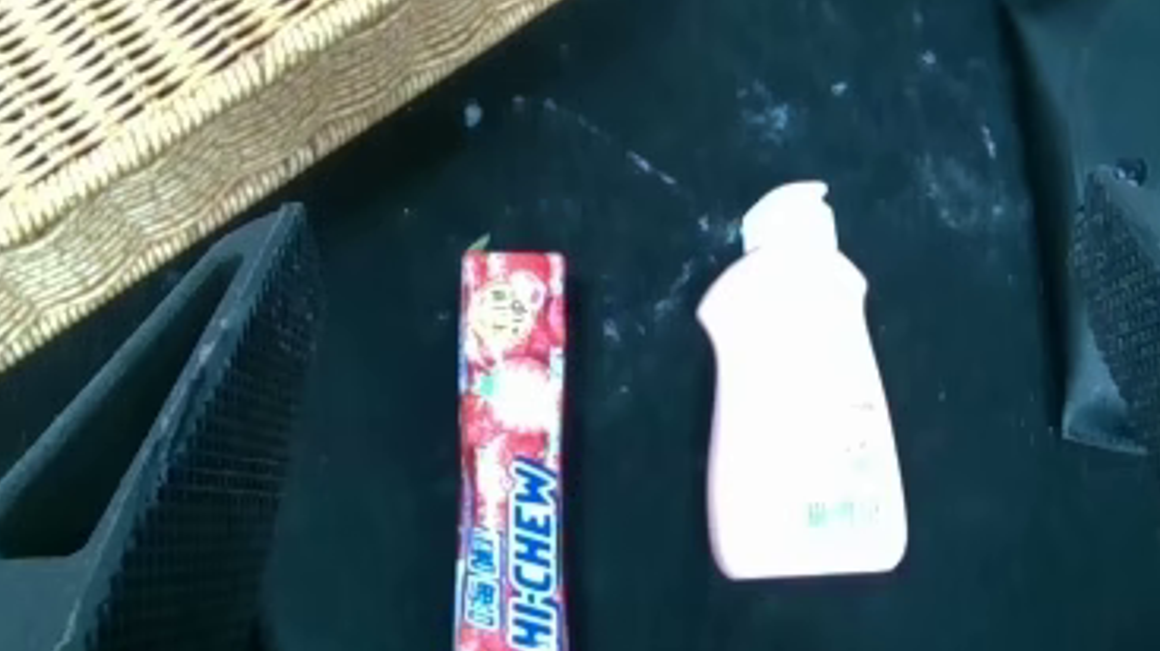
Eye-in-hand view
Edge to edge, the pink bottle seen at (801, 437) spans 5 cm.
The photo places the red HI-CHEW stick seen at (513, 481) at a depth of 28 cm.
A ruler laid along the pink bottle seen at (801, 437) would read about 12 cm.
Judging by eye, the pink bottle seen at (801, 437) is 28 cm from the camera.
